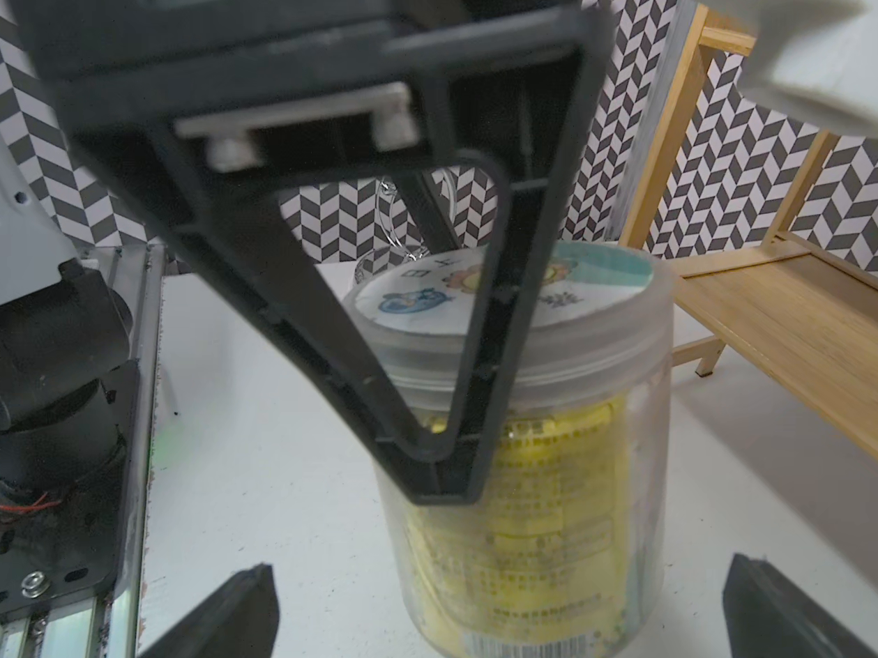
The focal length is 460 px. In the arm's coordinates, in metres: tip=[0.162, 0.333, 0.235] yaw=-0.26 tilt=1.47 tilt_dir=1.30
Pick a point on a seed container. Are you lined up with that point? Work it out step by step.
Seed container: pixel (548, 529)
Going straight down, the gripper lands at: (476, 583)
Offset right in the image ≈ 0.013 m
Offset up in the image ≈ 0.008 m
Image right, in the arm's axes = (cos(yaw), sin(yaw)) = (cos(-0.26), sin(-0.26)) = (0.966, -0.257)
Image up, in the arm's axes = (-sin(yaw), cos(yaw)) = (0.257, 0.966)
Move = offset right × image right + offset up × image up = 0.013 × (0.966, -0.257) + 0.008 × (0.257, 0.966) = (0.015, 0.004) m
New position = tip + move = (0.162, 0.333) + (0.015, 0.004) = (0.177, 0.337) m
Distance to move = √(0.015² + 0.004²) = 0.016 m
Lined up (within 0.02 m)? 0.016 < 0.02, so yes
